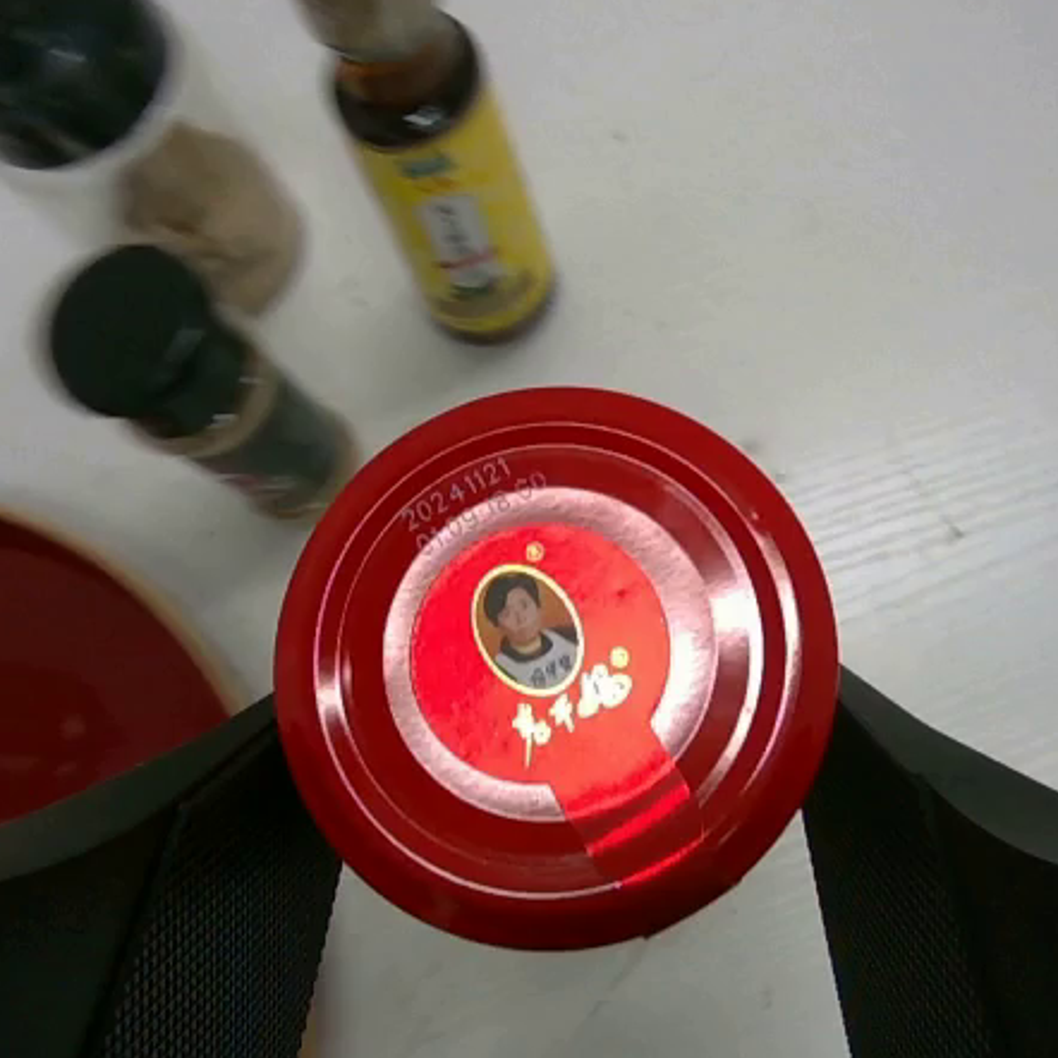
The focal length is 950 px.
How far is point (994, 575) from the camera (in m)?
0.281
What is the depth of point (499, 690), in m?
0.098
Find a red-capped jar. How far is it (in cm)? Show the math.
Location: (558, 659)
Edges: (556, 388), (556, 949)
Size in the image = 949 − 388 = 561 px
Real size ≈ 6.2 cm
Depth = focal length × real size / size in the image = 950 × 6.2 / 561 = 10.5 cm
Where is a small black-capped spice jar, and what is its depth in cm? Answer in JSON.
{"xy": [142, 350], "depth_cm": 20.3}
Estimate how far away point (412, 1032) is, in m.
0.265
